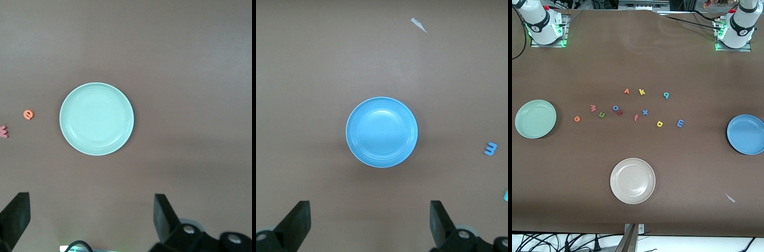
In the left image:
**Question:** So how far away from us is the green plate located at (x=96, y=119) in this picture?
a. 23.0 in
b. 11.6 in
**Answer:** a

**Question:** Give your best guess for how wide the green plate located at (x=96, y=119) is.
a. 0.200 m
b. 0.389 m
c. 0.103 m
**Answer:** a

